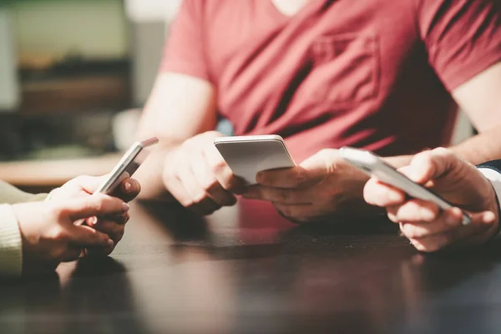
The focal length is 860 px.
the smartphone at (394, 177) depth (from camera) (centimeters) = 78
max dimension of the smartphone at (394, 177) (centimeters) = 13
